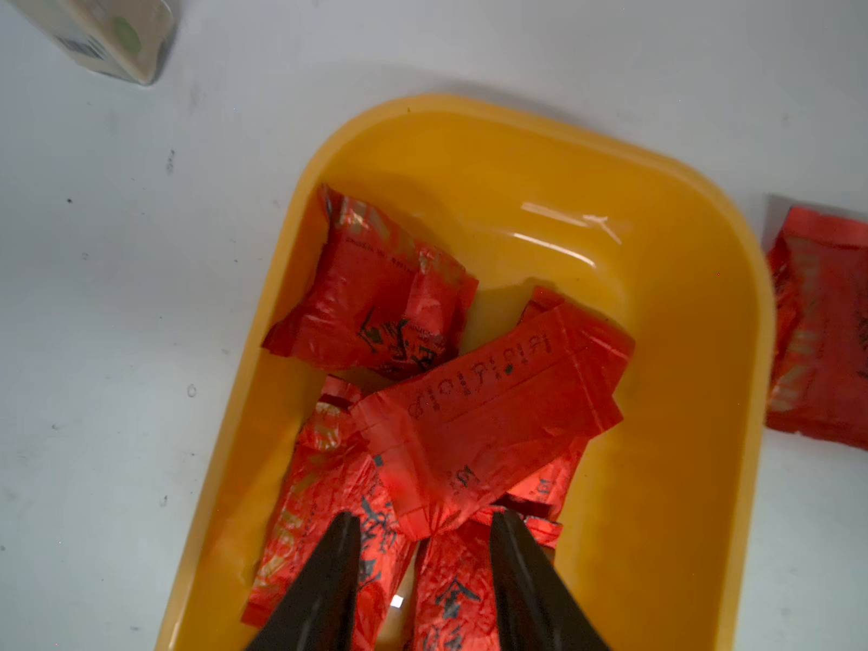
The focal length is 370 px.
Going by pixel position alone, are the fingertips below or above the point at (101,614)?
above
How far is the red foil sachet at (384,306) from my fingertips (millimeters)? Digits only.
70
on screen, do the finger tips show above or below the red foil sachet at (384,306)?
below
